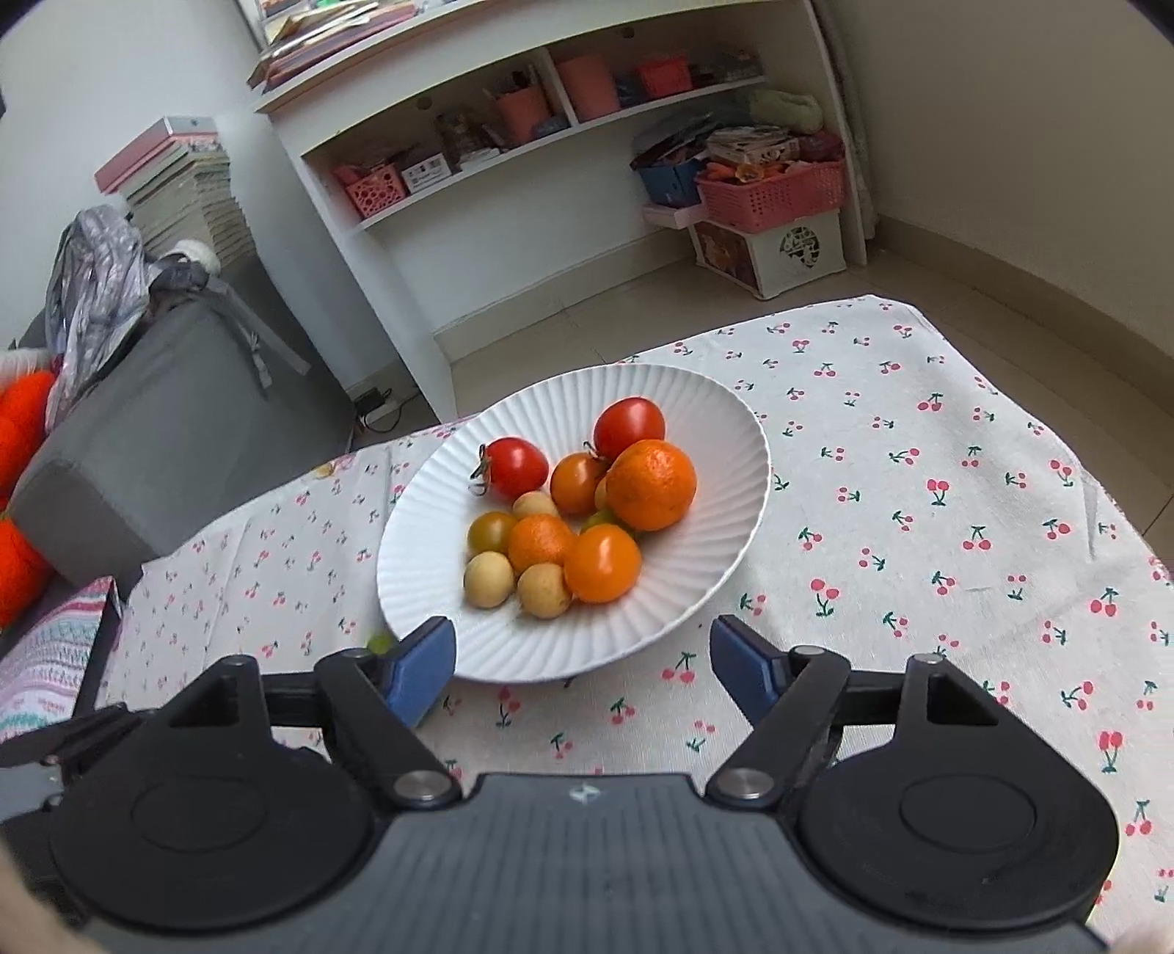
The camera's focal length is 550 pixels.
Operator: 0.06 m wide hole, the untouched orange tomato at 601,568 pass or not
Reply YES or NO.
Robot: YES
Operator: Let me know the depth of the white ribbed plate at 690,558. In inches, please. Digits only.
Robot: 9.2
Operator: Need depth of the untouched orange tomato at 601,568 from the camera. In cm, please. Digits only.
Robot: 22.9
